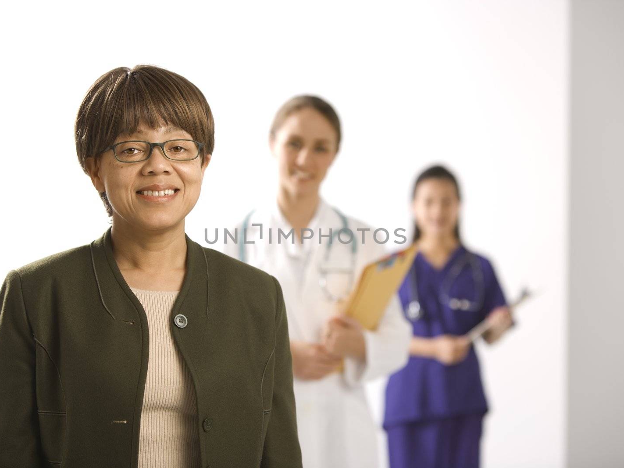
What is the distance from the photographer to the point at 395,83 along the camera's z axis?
278 cm

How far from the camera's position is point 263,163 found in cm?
255

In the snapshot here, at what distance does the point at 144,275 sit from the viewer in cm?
110

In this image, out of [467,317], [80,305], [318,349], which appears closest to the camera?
[80,305]

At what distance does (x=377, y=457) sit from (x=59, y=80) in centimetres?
187

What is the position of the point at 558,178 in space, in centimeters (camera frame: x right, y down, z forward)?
(106, -24, 293)

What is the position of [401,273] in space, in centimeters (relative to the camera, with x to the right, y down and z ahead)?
(33, 15, 251)

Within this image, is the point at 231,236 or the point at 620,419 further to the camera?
the point at 620,419

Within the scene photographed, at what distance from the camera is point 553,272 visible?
2.94 metres

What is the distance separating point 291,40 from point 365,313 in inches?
44.2

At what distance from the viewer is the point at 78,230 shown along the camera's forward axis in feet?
8.70

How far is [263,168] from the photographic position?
2.55 meters

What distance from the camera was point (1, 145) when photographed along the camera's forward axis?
2.68 metres

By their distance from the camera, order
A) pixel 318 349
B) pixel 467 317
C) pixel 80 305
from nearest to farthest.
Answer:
pixel 80 305
pixel 318 349
pixel 467 317

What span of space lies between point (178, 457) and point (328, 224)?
1466 mm

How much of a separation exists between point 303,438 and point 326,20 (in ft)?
5.27

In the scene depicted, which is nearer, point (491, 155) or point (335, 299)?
point (335, 299)

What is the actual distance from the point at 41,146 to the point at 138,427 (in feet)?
6.49

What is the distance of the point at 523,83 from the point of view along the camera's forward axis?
9.50ft

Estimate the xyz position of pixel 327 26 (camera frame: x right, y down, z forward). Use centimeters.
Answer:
(6, -83, 271)

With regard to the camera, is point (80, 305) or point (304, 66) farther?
point (304, 66)

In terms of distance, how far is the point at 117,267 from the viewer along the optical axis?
1072 millimetres

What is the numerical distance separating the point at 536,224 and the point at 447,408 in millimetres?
882
